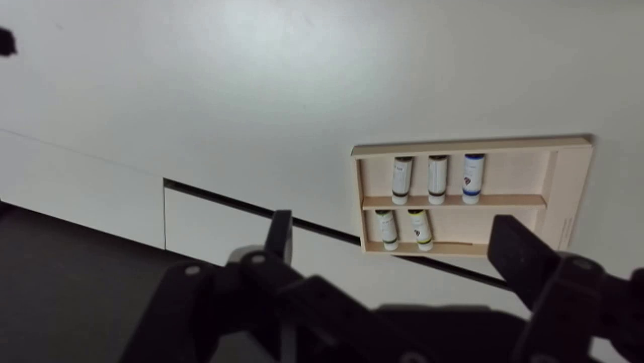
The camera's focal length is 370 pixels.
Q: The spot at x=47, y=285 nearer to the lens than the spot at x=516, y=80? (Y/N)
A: N
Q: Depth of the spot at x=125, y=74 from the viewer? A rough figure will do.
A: approximately 518 mm
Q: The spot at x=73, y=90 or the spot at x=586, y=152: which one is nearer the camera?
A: the spot at x=586, y=152
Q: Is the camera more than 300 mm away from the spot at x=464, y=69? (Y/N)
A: Y
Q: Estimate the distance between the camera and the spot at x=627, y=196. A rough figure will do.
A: approximately 485 mm
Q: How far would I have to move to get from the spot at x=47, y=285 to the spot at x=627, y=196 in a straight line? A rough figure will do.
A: approximately 948 mm
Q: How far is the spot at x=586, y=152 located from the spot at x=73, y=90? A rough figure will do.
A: approximately 699 mm
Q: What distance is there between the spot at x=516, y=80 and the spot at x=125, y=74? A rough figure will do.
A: approximately 512 mm
